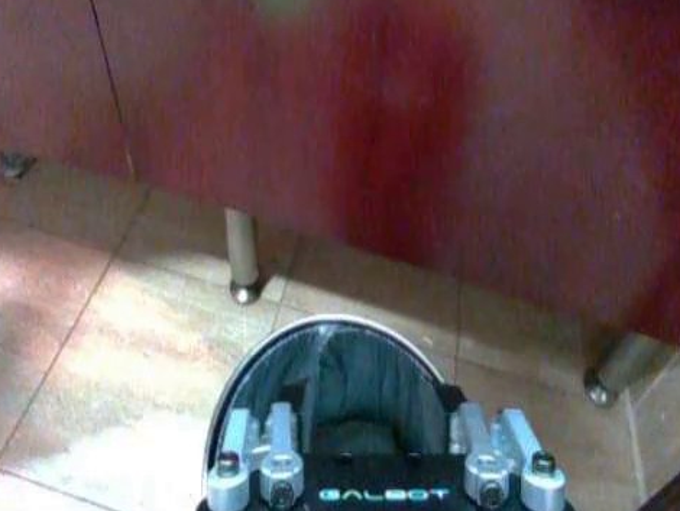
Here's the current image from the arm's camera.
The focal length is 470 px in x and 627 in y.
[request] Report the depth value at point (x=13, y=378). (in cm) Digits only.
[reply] 67.9
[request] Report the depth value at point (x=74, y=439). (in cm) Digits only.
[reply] 64.2
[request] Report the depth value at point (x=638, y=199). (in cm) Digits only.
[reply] 48.0
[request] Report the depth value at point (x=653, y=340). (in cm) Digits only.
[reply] 64.8
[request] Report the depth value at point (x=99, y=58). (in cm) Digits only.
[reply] 53.1
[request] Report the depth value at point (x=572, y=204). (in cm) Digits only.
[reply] 50.2
